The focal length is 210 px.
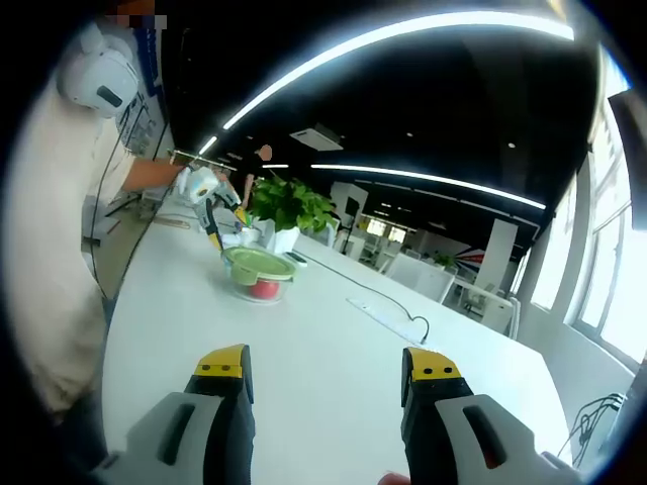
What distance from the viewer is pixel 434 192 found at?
168.07 inches

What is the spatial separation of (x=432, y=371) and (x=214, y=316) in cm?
33.4

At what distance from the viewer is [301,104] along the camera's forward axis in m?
2.97

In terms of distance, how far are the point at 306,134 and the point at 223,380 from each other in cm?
454.0

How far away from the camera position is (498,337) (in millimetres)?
660

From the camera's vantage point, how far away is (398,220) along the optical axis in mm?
4922

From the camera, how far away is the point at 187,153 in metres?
4.72

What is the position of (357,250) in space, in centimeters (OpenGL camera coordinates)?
(52.6, -1.6, -502.5)

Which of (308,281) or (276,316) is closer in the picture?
(276,316)

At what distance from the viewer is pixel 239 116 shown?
3.65 metres

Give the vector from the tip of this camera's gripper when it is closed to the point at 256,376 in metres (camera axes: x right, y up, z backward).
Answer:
(-0.109, -0.102, -0.091)

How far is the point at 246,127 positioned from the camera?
4.39 meters

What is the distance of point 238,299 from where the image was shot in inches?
15.34

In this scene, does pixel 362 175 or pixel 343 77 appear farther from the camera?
pixel 362 175

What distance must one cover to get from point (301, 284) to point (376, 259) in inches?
179.02

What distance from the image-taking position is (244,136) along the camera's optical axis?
484.9 centimetres

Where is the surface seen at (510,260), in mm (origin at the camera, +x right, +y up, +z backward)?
(4135, -255, -3824)

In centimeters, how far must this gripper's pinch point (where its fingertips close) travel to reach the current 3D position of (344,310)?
41.9

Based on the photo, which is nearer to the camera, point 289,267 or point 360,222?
point 289,267

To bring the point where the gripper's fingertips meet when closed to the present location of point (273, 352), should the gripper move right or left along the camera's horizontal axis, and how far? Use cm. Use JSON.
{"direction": "left", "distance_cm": 10.2}

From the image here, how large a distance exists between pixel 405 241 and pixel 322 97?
3.61m

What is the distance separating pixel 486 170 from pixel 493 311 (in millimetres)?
2168

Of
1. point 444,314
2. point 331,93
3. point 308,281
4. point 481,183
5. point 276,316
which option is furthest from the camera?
point 481,183

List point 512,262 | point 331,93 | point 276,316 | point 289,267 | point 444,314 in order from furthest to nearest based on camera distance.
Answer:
point 512,262
point 331,93
point 444,314
point 289,267
point 276,316

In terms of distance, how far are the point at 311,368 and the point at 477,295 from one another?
390.1 cm

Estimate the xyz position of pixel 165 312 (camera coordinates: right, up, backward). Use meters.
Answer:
(-0.259, -0.097, -0.240)

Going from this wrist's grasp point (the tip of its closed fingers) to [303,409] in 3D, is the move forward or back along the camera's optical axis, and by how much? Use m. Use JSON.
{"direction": "forward", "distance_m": 0.064}
